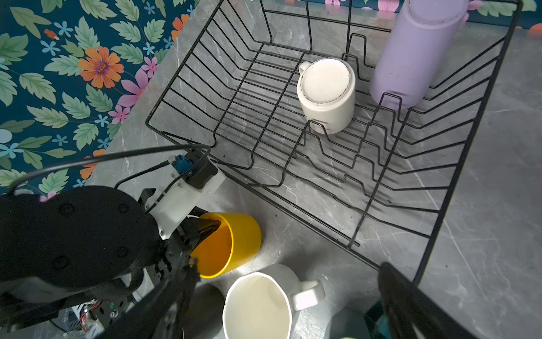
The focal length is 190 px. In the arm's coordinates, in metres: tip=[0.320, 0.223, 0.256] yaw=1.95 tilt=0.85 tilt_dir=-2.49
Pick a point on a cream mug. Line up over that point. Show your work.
Cream mug: at (257, 305)
Where the gripper would land: (325, 246)
Gap right in the picture ~ -0.099 m
Gap up in the picture ~ -0.073 m
Picture right, in the arm's axes = (cos(yaw), sin(yaw)) = (cos(1.95), sin(1.95)) = (-0.370, 0.929)
Picture up, in the arm's axes = (-sin(yaw), cos(yaw)) = (-0.929, -0.370)
Move = gap right * picture right + gap up * picture up = -0.099 * (-0.370, 0.929) + (-0.073) * (-0.929, -0.370) = (0.104, -0.065) m
Target = tip + move = (0.320, 0.223) + (0.104, -0.065) = (0.424, 0.158) m
Length of the move = sqrt(0.104**2 + (-0.065)**2) = 0.123 m
Lined up before moving (within 0.02 m)? 0.123 >= 0.02, so no
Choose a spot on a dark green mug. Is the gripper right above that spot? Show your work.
Dark green mug: at (346, 324)
Where the gripper would land: (325, 246)
Gap right in the picture ~ 0.023 m
Gap up in the picture ~ -0.073 m
Picture right, in the arm's axes = (cos(yaw), sin(yaw)) = (cos(1.95), sin(1.95)) = (-0.370, 0.929)
Picture up, in the arm's axes = (-sin(yaw), cos(yaw)) = (-0.929, -0.370)
Move = gap right * picture right + gap up * picture up = 0.023 * (-0.370, 0.929) + (-0.073) * (-0.929, -0.370) = (0.059, 0.048) m
Target = tip + move = (0.320, 0.223) + (0.059, 0.048) = (0.379, 0.271) m
Length of the move = sqrt(0.059**2 + 0.048**2) = 0.076 m
Lined up (within 0.02 m)? 0.076 >= 0.02, so no
